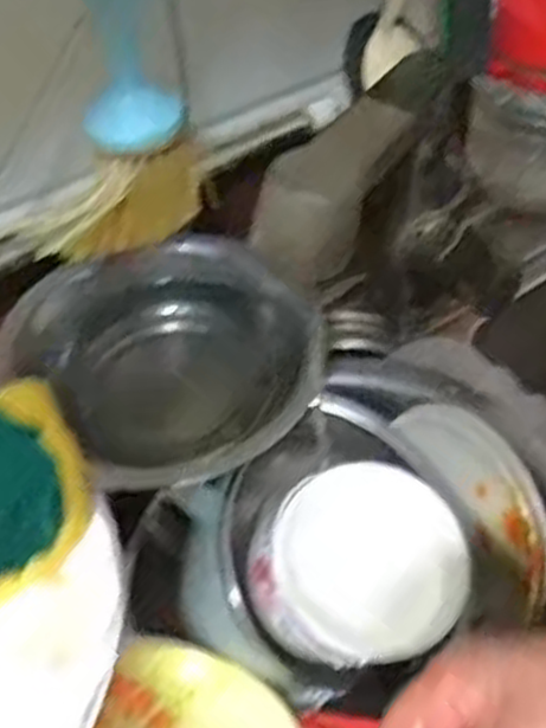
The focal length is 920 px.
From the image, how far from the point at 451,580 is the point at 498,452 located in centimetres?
8.2

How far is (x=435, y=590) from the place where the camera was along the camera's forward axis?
551 mm

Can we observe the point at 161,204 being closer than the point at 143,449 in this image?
Yes

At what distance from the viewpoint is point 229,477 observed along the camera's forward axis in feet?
1.73

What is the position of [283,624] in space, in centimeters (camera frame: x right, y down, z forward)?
(0.7, 14.3, 52.4)

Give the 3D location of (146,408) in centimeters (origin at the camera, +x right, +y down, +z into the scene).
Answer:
(-7.9, 2.8, 60.2)

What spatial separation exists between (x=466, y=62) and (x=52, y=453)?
0.46m

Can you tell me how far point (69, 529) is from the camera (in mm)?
323

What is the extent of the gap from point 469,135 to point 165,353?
0.29 meters

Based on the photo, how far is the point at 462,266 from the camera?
57.7cm

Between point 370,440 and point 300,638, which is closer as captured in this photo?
point 300,638

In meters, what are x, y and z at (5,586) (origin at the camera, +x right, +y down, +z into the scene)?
(-0.089, 0.074, 0.328)

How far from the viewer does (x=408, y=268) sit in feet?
1.98

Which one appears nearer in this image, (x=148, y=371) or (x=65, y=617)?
(x=65, y=617)

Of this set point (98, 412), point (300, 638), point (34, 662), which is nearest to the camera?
point (34, 662)

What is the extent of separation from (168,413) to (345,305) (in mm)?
144

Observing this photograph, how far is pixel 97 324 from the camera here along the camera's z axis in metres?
0.58

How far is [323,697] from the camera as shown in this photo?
0.52 metres

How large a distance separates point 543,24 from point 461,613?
0.39 meters

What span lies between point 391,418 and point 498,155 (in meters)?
0.24

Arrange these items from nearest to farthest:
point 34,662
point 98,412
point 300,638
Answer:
point 34,662
point 300,638
point 98,412

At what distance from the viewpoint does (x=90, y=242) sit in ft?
1.79

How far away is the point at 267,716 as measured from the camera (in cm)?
50.1
